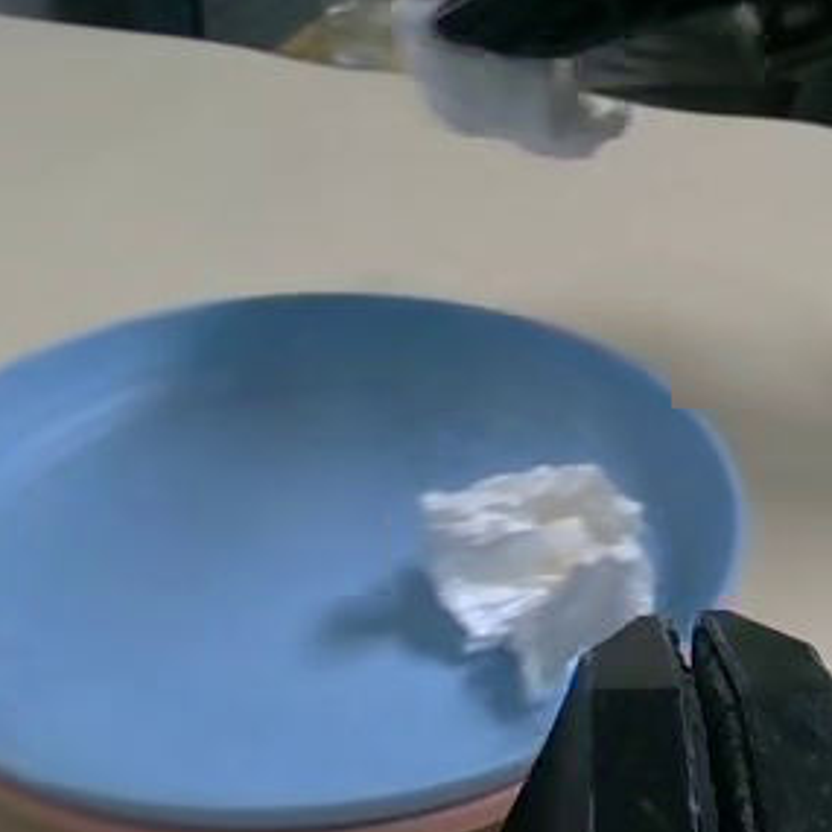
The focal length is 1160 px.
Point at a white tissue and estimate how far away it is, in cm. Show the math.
Position in the image: (541, 570)
Edges: (442, 600), (649, 561)
Span in pixels = sqrt((649 - 442)**2 + (600 - 561)**2) = 211 px
Actual span ~ 4.8 cm
Depth = focal length * actual span / span in pixels = 1160 * 4.8 / 211 = 26.4 cm
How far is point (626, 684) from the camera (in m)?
0.079
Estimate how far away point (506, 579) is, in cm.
25.2
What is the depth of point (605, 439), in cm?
30.5
